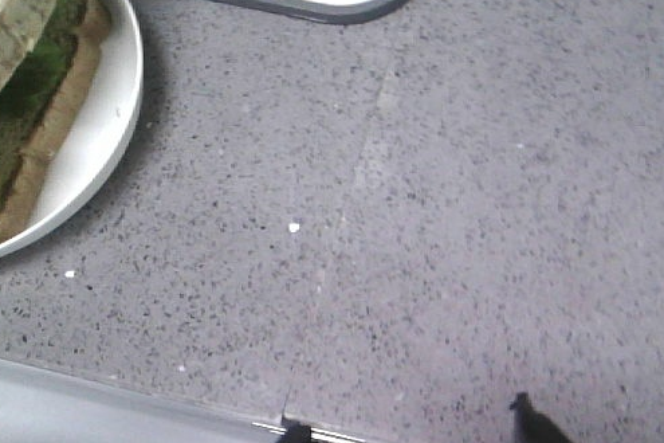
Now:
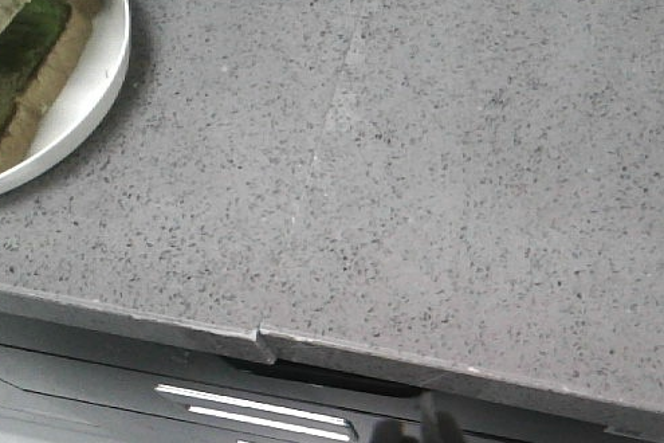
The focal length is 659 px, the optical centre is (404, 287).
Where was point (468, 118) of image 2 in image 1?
[510, 177]
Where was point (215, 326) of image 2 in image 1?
[237, 410]
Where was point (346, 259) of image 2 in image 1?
[375, 338]
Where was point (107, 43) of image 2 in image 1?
[118, 74]
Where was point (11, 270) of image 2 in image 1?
[23, 339]
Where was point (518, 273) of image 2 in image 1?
[558, 360]
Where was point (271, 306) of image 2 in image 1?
[296, 389]
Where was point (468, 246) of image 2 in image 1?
[506, 327]
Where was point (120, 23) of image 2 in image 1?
[131, 51]
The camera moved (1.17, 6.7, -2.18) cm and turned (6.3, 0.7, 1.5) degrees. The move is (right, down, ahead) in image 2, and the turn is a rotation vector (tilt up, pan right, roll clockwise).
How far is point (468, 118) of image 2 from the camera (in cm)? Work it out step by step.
Same point in image 1: (510, 177)
Lens distortion: small
Without the rotation = (510, 177) rotated by (-6.3, -0.7, -1.5) degrees = (499, 248)
Shift in y = 248 - 118 = 130 px
Pixels from centre = 248 - 287 = -39 px
Depth = (focal length · move down - pixels from centre · move ahead) / shift = (659 · 6.7 - (-39) · (-2.18)) / 130 = (4415.3 - 85.02) / 130 = 4330.28 / 130 = 33.3 cm
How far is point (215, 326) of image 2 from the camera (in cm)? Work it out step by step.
Same point in image 1: (237, 410)
Lens distortion: small
Without the rotation = (237, 410) rotated by (-6.3, -0.7, -1.5) degrees = (228, 492)
Shift in y = 492 - 326 = 166 px
Pixels from centre = 492 - 287 = 205 px
Depth = (focal length · move down - pixels from centre · move ahead) / shift = (659 · 6.7 - 205 · (-2.18)) / 166 = (4415.3 - (-446.9)) / 166 = 4862.2 / 166 = 29.3 cm
